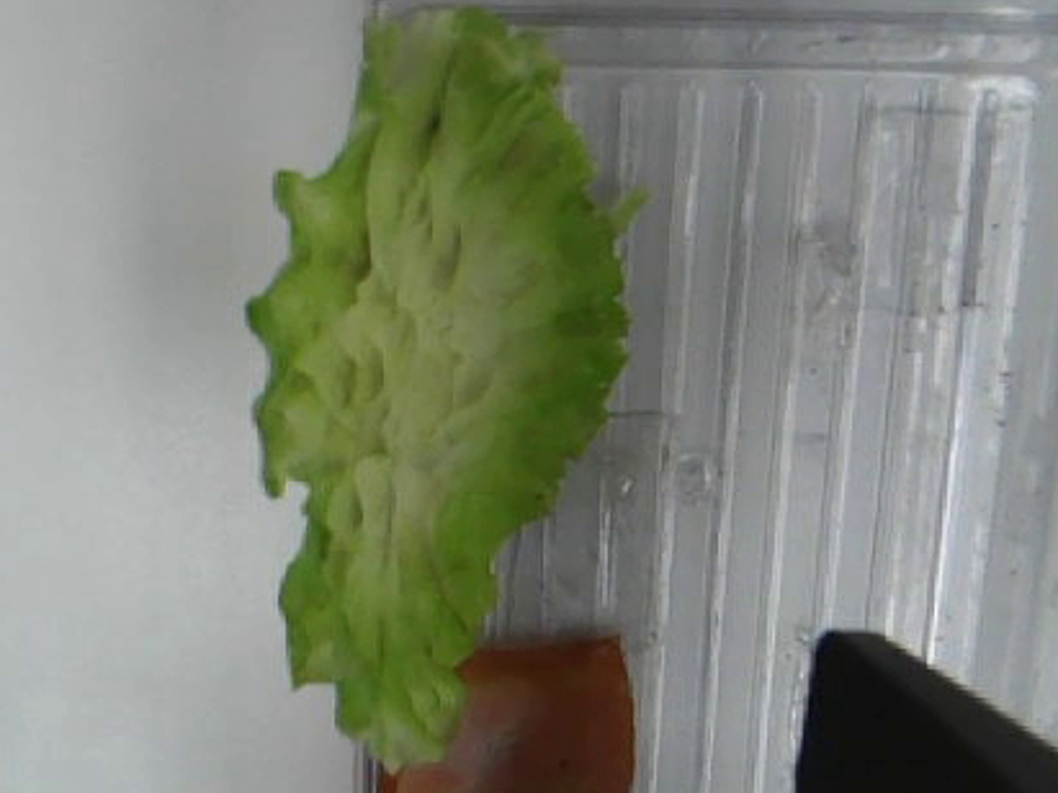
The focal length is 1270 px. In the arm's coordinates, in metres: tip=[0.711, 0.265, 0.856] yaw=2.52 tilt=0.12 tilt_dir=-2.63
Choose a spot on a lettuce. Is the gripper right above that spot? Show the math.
Lettuce: pixel (444, 372)
Spot straight below the gripper: (361, 539)
Offset right in the picture ~ 0.015 m
Offset up in the picture ~ 0.011 m
Picture right, in the arm's axes = (cos(yaw), sin(yaw)) = (cos(2.52), sin(2.52)) = (-0.813, 0.582)
Picture up, in the arm's axes = (-sin(yaw), cos(yaw)) = (-0.582, -0.813)
Move = offset right * picture right + offset up * picture up = 0.015 * (-0.813, 0.582) + 0.011 * (-0.582, -0.813) = (-0.019, 0.000) m
Target = tip + move = (0.711, 0.265) + (-0.019, 0.000) = (0.692, 0.265) m
Distance to move = sqrt((-0.019)**2 + 0.000**2) = 0.019 m
Lined up (within 0.02 m)? 0.019 < 0.02, so yes
